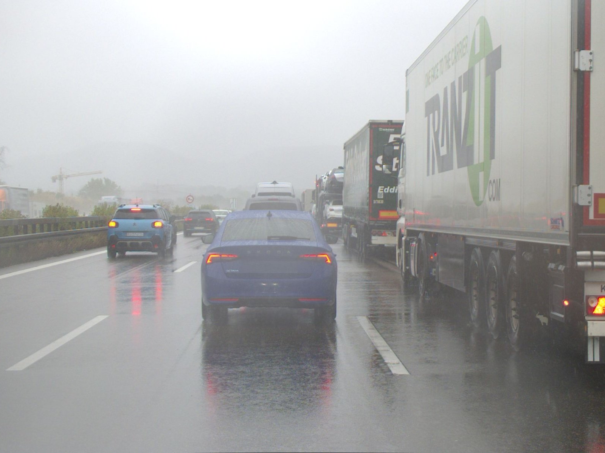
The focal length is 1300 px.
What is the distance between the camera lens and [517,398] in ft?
33.1

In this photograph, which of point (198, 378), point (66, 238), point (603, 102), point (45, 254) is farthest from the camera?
point (66, 238)

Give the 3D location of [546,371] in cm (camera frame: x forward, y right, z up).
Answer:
(1002, 189, -111)

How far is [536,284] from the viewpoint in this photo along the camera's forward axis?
10.2m

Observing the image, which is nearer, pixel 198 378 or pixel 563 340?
pixel 563 340

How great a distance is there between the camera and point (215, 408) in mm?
15599

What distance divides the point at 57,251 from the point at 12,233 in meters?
3.31

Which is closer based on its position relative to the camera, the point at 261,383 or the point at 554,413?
the point at 554,413

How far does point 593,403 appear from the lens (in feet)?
32.7

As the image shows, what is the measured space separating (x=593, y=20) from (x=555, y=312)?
226cm

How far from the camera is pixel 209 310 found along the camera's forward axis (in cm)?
1575

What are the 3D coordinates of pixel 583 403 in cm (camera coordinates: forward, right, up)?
(997, 216, -135)

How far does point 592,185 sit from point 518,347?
1.37 m

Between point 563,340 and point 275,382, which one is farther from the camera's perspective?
point 275,382

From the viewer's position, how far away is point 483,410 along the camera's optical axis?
394 inches

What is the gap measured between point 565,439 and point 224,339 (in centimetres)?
650

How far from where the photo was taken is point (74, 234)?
43.2 m

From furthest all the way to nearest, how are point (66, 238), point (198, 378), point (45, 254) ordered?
1. point (66, 238)
2. point (45, 254)
3. point (198, 378)

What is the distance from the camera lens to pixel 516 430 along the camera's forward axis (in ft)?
33.1

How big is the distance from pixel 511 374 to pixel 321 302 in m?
5.98

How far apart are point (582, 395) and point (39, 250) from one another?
2935 centimetres

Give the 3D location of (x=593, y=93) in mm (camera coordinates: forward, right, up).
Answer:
(10025, 2247, 1020)

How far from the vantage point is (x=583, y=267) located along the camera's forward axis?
10.1 meters
